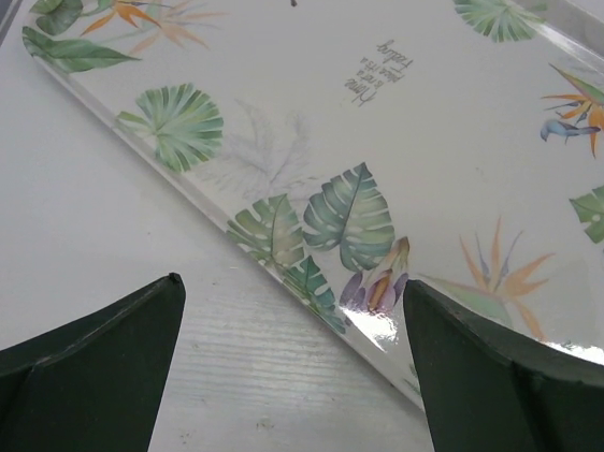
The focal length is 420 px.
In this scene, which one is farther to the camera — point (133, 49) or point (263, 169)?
point (133, 49)

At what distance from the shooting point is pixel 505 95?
11.68 inches

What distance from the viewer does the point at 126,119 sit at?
0.282 metres

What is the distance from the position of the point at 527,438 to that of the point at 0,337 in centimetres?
26.0

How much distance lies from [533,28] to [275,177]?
237 mm

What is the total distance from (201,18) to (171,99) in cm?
7.6

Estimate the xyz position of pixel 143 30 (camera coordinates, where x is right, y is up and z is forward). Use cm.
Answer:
(-11.7, 14.4, 31.3)

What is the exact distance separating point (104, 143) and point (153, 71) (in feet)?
0.208

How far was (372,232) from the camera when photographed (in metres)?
0.253

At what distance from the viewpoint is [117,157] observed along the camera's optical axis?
0.272m

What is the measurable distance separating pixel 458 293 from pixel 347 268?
0.065 meters

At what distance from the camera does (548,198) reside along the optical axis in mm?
266

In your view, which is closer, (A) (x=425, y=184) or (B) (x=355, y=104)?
(A) (x=425, y=184)

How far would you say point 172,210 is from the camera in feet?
0.849

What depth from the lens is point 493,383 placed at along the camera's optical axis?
75 millimetres

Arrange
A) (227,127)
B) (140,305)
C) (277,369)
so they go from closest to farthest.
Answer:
(140,305) < (277,369) < (227,127)

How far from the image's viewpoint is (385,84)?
29.6cm

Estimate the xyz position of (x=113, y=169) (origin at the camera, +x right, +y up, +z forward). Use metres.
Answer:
(-0.120, 0.036, 0.270)

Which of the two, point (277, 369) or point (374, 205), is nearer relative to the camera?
point (277, 369)

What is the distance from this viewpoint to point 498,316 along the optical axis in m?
0.236

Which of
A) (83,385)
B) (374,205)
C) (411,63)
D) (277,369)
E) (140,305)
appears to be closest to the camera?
(83,385)

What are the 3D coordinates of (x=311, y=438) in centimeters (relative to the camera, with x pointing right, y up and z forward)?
(0.5, -10.9, 21.2)

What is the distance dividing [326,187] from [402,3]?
0.173 meters
